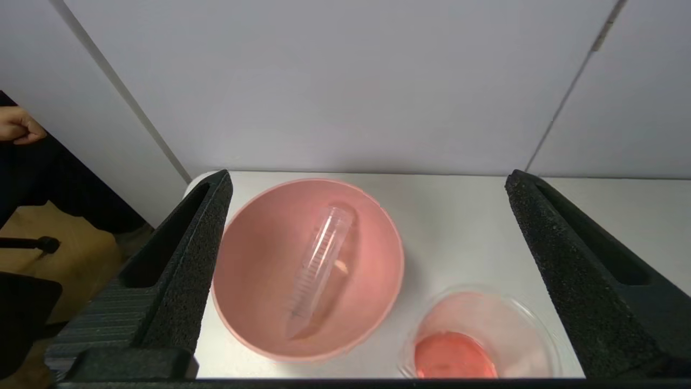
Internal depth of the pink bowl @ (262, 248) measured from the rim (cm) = 7
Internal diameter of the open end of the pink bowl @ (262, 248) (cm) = 14
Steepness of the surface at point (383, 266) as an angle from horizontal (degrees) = 65
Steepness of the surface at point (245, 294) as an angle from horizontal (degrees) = 68
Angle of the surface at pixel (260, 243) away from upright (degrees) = 23
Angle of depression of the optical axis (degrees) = 58
